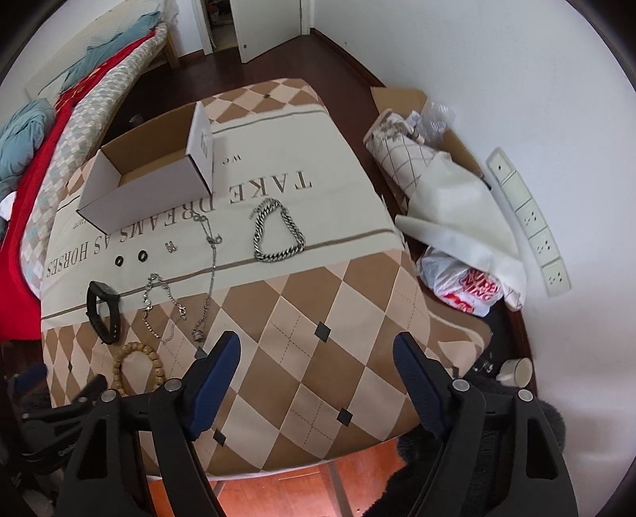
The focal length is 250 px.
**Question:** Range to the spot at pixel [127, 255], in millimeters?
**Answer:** 242 mm

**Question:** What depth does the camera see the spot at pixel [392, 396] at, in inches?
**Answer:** 7.8 in

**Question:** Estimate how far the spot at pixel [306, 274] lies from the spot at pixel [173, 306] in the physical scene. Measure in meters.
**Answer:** 0.145 m

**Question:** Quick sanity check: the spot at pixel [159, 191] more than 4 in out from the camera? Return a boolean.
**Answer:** True

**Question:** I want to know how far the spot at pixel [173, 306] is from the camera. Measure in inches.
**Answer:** 8.8 in

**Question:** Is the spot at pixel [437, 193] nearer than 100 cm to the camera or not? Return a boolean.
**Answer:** True

